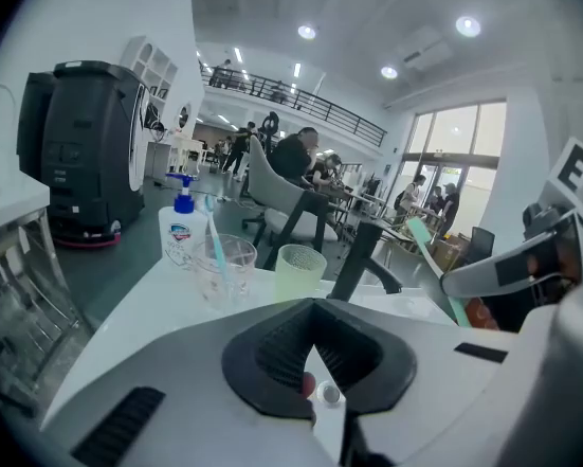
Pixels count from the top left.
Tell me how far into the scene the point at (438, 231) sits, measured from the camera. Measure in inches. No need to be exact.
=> 92 in
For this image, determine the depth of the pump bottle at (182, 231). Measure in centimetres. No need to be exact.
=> 22 cm
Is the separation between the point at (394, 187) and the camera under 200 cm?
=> no
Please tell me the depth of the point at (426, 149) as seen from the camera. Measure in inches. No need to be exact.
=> 139 in
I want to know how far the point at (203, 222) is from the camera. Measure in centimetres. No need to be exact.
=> 23 cm
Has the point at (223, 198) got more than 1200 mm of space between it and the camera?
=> yes
